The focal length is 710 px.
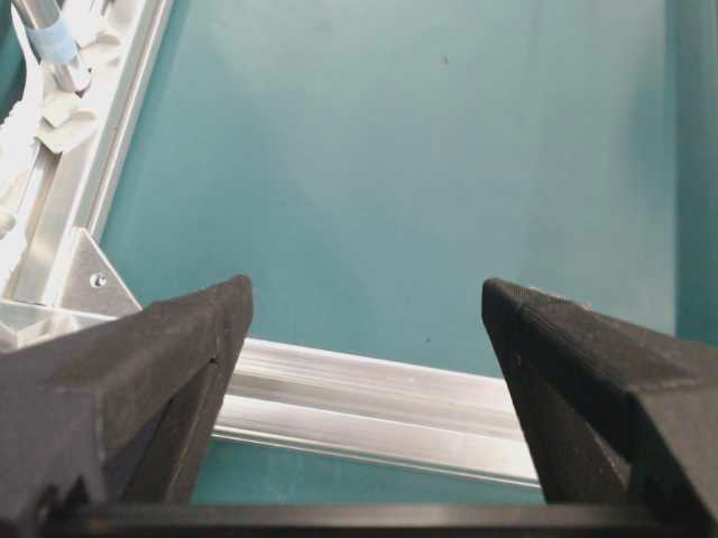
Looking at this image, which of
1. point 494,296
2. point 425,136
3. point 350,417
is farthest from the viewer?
point 425,136

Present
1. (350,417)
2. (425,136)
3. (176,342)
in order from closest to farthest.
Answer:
1. (176,342)
2. (350,417)
3. (425,136)

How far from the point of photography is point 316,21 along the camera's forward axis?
0.31m

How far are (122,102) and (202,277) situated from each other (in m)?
0.07

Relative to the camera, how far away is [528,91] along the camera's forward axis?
0.990 ft

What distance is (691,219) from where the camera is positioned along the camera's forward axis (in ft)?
0.93

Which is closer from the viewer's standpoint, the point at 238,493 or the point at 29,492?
the point at 29,492

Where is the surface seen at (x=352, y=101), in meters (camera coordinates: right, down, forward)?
(0.003, -0.068, 0.296)

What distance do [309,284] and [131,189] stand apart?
0.258 ft

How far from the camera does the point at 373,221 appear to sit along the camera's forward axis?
0.28 metres

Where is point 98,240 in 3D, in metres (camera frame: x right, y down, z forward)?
(-0.091, -0.009, 0.262)

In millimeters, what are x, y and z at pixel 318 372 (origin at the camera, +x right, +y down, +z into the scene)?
(-9, 34, 226)

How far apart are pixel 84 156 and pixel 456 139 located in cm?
14.3

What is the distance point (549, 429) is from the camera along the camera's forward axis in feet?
0.43

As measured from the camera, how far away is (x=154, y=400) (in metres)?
0.10

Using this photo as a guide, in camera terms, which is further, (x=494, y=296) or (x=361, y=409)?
(x=361, y=409)

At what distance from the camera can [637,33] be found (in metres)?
0.32

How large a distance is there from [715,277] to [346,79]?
167 millimetres

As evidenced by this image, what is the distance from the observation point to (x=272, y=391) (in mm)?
225

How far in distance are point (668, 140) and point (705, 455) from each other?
24.1 cm

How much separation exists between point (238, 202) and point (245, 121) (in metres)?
0.04

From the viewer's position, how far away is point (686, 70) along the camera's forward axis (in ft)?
1.02

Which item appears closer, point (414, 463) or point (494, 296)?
point (494, 296)
